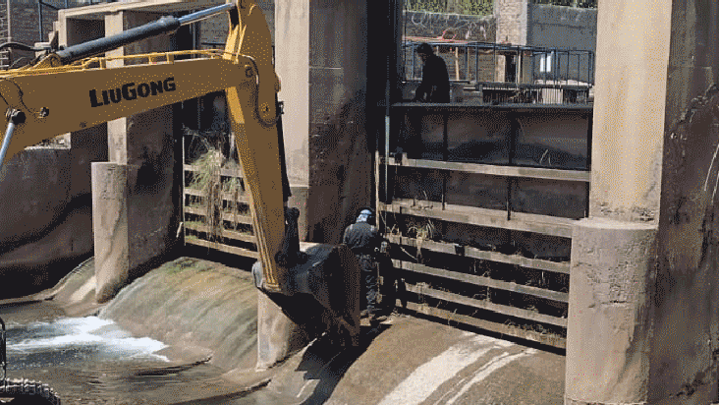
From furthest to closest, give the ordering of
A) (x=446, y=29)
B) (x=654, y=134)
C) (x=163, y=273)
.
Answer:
(x=446, y=29), (x=163, y=273), (x=654, y=134)

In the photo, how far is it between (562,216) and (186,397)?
5.28 metres

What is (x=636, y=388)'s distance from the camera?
790cm

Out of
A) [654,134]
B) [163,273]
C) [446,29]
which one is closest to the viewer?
[654,134]

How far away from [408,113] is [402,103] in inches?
6.2

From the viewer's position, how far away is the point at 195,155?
17273 mm

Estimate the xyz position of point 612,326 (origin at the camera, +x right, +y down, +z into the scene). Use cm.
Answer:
(221, 108, 787)

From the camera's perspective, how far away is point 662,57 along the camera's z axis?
7.61 meters

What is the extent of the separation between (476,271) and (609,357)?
3.62 m

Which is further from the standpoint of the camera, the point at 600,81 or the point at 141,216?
the point at 141,216

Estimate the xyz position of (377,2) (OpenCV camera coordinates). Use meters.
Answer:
(0.26, -2.83, 12.72)

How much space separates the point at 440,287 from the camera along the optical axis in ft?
39.3

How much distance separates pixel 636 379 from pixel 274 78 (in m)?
5.50

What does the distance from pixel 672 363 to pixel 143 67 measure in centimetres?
600

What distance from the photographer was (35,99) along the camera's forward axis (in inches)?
341

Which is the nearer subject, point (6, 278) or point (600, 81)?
point (600, 81)

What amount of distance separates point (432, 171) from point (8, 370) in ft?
22.0

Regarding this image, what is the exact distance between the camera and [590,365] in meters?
8.03

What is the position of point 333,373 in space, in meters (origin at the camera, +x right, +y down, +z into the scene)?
(-0.32, 2.13, 11.50)

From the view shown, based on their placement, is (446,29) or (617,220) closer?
(617,220)

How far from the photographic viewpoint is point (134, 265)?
1700 cm

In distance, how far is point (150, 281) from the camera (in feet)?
54.3

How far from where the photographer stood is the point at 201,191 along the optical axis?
1649cm
